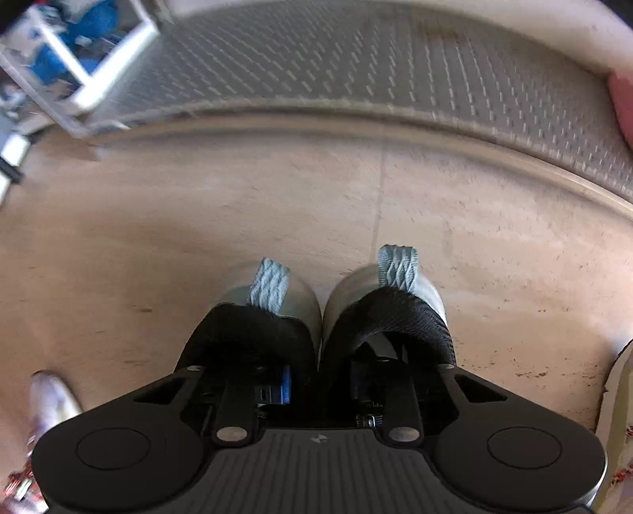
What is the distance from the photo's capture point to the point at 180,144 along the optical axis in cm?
35.2

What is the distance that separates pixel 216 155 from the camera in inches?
13.29

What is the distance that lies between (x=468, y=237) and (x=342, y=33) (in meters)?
0.341

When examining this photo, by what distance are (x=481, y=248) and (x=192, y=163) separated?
362 millimetres

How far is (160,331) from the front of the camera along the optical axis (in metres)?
0.282

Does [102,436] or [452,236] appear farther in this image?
[452,236]

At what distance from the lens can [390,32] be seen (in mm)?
316

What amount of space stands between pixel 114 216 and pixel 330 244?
307mm

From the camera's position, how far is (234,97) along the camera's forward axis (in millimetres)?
301

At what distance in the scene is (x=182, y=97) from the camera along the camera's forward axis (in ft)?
1.040

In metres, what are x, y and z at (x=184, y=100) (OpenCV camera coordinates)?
(-0.182, -0.232, 0.314)

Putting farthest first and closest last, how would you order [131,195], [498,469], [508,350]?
1. [131,195]
2. [508,350]
3. [498,469]

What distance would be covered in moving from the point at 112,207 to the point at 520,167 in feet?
1.815

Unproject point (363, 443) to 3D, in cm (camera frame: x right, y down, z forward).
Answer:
(0.9, 3.5, 5.3)

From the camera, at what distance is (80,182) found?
368 mm

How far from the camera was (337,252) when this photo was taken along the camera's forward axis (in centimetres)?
28.9

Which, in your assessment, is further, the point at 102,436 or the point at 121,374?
the point at 121,374

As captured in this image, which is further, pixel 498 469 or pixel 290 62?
pixel 290 62

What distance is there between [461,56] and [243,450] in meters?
0.472

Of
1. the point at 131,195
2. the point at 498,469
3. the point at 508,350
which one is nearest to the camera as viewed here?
the point at 498,469

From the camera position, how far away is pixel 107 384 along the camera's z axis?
271 mm

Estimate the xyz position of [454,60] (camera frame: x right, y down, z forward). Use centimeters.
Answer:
(18.3, -29.2, 29.2)

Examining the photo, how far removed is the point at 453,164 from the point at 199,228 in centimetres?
30.5
